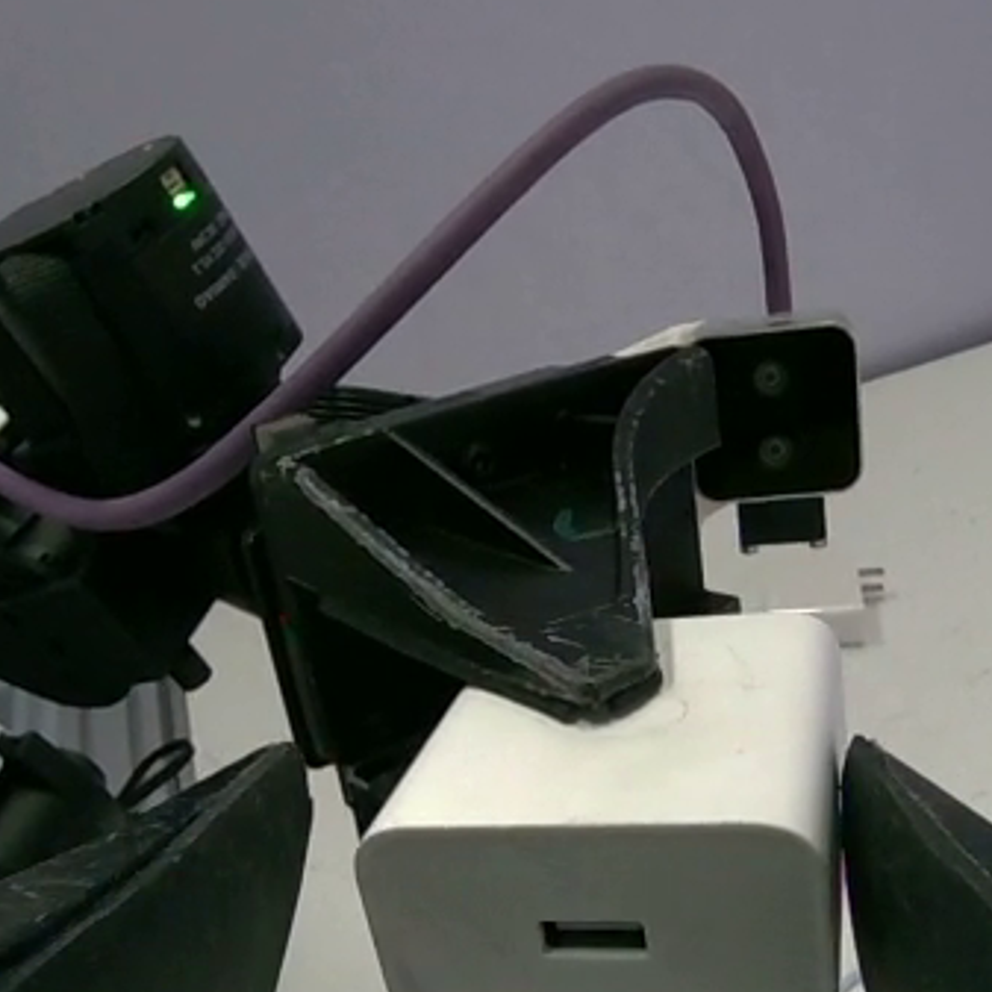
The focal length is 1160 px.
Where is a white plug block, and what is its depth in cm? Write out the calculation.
Location: (628, 878)
Edges: (369, 831), (834, 831)
Apparent size = 834 - 369 = 465 px
Actual size ~ 5.1 cm
Depth = focal length * actual size / apparent size = 1160 * 5.1 / 465 = 12.7 cm
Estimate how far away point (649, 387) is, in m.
0.223
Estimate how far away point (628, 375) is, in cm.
22.9
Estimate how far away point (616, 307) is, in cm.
77.1
